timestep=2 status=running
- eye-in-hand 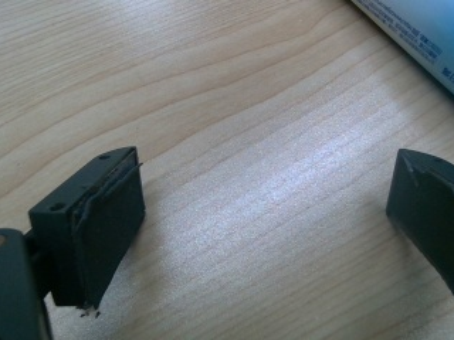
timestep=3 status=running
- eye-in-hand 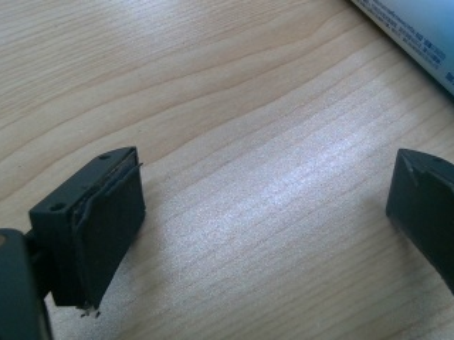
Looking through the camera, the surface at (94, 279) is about 7.1 centimetres away.
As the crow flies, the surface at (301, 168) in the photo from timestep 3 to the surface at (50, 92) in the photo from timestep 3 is 10.4 centimetres.
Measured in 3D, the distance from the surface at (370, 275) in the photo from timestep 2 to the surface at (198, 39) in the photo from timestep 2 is 11.7 centimetres.
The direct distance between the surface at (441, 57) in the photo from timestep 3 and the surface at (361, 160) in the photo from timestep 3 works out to 5.0 centimetres.
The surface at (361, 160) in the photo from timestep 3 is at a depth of 11.1 centimetres.
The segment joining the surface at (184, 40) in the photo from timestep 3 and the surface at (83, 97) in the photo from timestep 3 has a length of 4.9 centimetres.
